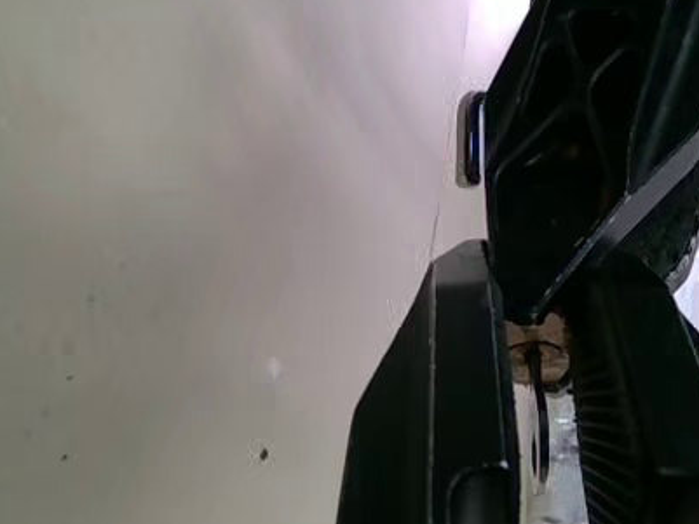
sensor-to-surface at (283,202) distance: 22 cm.
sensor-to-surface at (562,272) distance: 8 cm.
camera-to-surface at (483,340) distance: 7 cm.
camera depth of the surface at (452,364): 7 cm.
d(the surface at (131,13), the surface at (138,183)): 4 cm.
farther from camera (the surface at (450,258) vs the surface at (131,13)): The surface at (131,13).
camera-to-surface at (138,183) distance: 16 cm.
